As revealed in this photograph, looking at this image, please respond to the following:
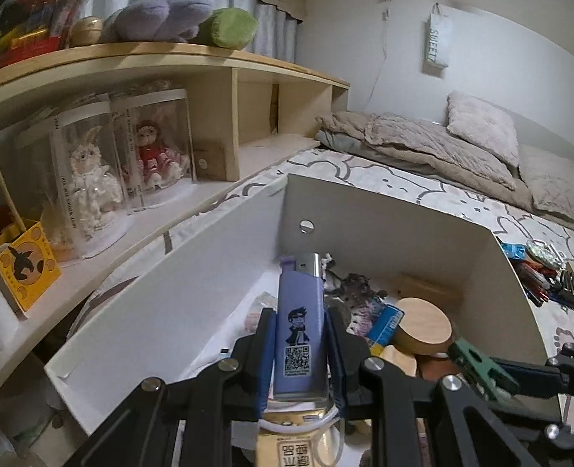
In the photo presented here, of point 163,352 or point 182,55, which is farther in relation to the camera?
point 182,55

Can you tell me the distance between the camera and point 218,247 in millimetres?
208

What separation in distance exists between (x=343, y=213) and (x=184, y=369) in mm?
241

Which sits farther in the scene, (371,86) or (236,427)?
(371,86)

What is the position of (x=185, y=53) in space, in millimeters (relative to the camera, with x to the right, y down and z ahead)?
(-157, -278, 301)

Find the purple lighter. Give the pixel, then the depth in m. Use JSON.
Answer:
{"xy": [301, 332], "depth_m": 0.106}

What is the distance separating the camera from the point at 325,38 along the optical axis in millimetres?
1121

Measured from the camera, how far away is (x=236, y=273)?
0.250 meters

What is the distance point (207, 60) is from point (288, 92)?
783 mm

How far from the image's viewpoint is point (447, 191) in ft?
2.405

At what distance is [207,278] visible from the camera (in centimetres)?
20.2

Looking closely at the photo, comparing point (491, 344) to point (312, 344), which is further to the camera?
point (491, 344)

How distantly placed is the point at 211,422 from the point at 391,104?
57.29 inches

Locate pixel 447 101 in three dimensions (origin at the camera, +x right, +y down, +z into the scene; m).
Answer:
(0.818, -0.706, 1.016)

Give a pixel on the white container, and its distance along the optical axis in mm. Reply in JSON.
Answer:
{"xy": [389, 215], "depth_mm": 280}

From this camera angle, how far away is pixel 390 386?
0.062m

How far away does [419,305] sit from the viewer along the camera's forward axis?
23.2 centimetres

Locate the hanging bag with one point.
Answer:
(438,45)

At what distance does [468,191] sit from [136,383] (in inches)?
40.67

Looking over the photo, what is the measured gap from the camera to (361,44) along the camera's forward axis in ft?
3.493
